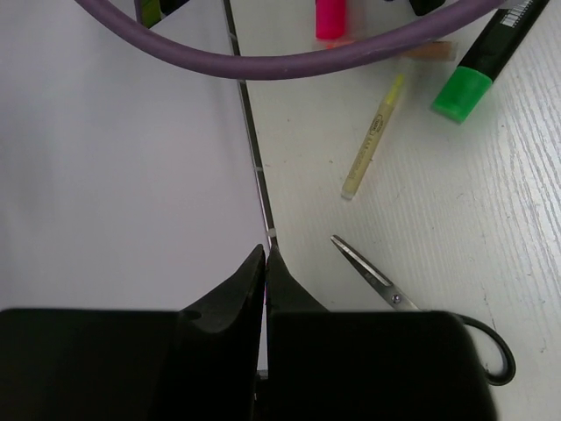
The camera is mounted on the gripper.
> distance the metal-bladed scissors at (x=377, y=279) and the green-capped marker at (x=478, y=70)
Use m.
0.168
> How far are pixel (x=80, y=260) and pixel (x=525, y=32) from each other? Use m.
0.531
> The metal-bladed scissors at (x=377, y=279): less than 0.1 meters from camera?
no
